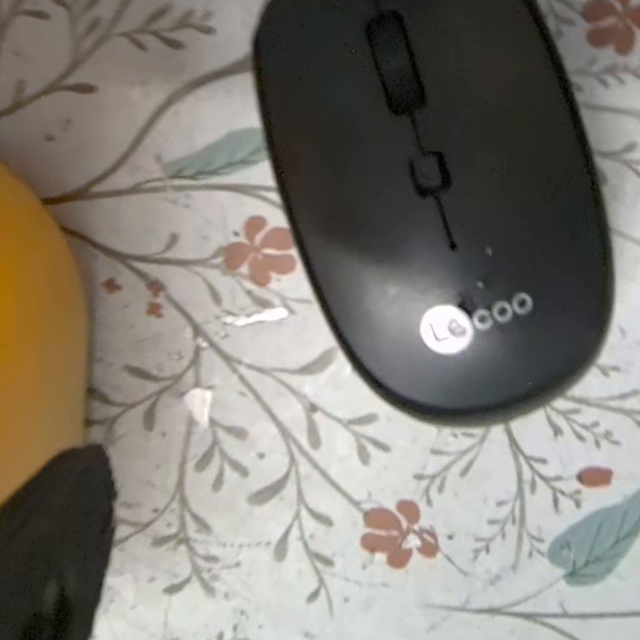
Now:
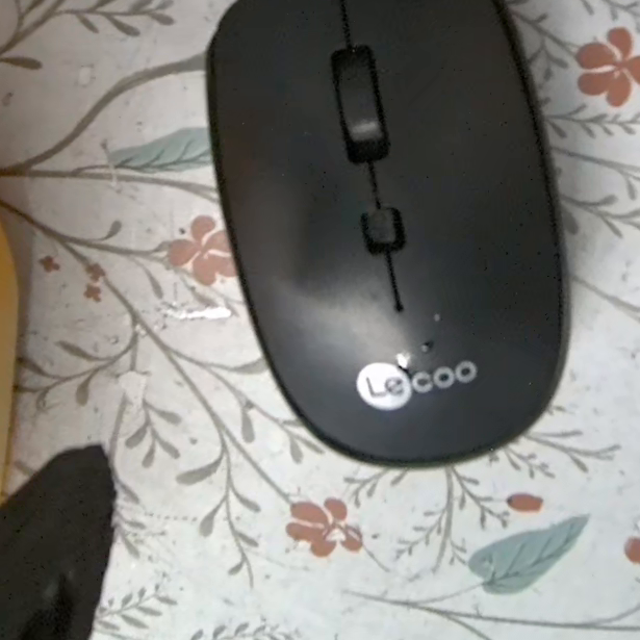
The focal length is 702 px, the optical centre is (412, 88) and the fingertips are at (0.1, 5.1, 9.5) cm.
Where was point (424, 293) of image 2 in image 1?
[474, 228]
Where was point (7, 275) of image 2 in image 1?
[76, 301]
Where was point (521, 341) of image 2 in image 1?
[570, 263]
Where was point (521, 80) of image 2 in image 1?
[538, 27]
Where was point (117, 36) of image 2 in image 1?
[164, 52]
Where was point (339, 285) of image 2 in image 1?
[394, 237]
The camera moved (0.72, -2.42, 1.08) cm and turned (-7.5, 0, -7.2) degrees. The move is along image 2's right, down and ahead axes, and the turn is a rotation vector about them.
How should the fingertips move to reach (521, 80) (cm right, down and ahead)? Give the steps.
Same point in image 1: (538, 27)
Lens distortion: small
Corrected for the turn = (538, 27) rotated by (7.5, 0, 7.2) degrees = (553, -50)
Disparity in y = -50 - 80 = -130 px
Pixels from centre = -50 - 88 = -138 px
Depth = (focal length · move down - pixels from centre · move ahead) / disparity = (702 · (-2.42) - (-138) · 1.08) / (-130) = (-1698.84 - (-149.04)) / (-130) = -1549.8 / (-130) = 11.9 cm
Right of the camera = (x - centre x) · depth / focal length = (521 - 412) · 11.9 / 702 = 1.8 cm
Down from the camera = (y - centre y) · depth / focal length = (80 - 88) · 11.9 / 702 = -0.1 cm
From the fingertips = (right, down, depth) - fingertips = (1.8, -0.1, 11.9) - (0.1, 5.1, 9.5) = (1.7, -5.2, 2.4) cm
Between the fingers? no
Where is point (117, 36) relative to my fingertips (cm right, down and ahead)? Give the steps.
Same point in image 1: (164, 52)
Lens distortion: small
Corrected for the turn = (164, 52) rotated by (7.5, 0, 7.2) degrees = (172, -73)
Disparity in y = -73 - 36 = -109 px
Pixels from centre = -73 - 88 = -161 px
Depth = (focal length · move down - pixels from centre · move ahead) / disparity = (702 · (-2.42) - (-161) · 1.08) / (-109) = (-1698.84 - (-173.88)) / (-109) = -1524.96 / (-109) = 14.0 cm
Right of the camera = (x - centre x) · depth / focal length = (117 - 412) · 14.0 / 702 = -5.9 cm
Down from the camera = (y - centre y) · depth / focal length = (36 - 88) · 14.0 / 702 = -1.0 cm
From the fingertips = (right, down, depth) - fingertips = (-5.9, -1.0, 14.0) - (0.1, 5.1, 9.5) = (-6.0, -6.1, 4.5) cm
Between the fingers? no
